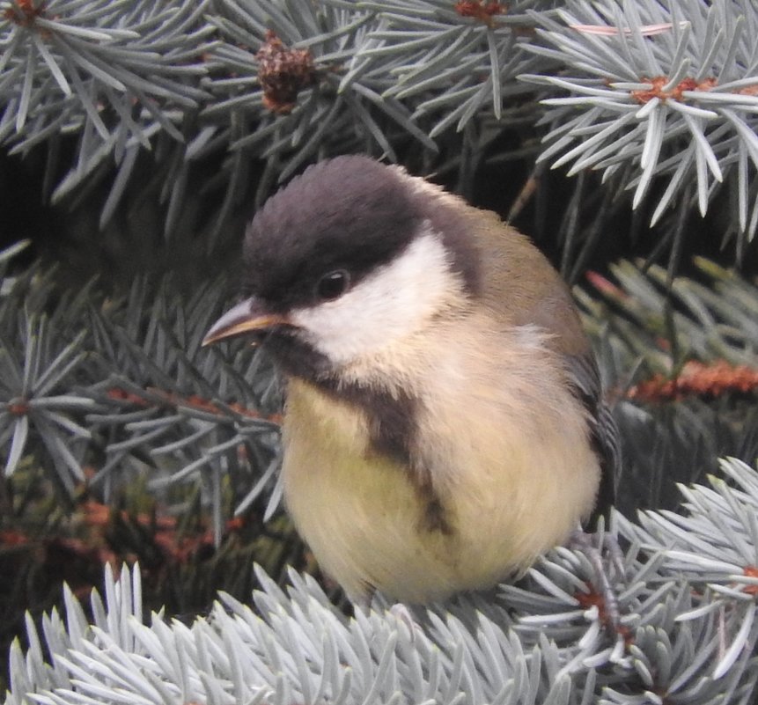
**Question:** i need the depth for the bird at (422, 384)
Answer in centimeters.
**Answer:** 27.3 centimeters

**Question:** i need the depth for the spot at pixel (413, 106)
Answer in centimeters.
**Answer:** 27.6 centimeters

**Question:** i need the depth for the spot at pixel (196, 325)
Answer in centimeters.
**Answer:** 29.1 centimeters

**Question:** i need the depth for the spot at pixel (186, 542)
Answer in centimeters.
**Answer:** 29.4 centimeters

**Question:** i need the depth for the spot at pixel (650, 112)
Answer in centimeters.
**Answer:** 21.9 centimeters

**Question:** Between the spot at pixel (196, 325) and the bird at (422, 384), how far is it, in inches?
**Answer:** 1.7 inches

